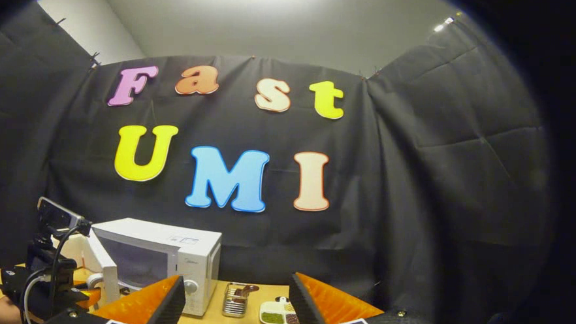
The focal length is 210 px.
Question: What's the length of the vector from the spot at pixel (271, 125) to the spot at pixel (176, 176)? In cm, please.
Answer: About 51.7cm

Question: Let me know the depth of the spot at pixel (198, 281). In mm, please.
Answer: About 413mm

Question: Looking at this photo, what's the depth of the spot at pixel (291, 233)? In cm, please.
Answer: About 86.5cm

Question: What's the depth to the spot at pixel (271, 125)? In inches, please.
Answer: About 39.3in

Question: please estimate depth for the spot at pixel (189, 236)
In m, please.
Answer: About 0.593m

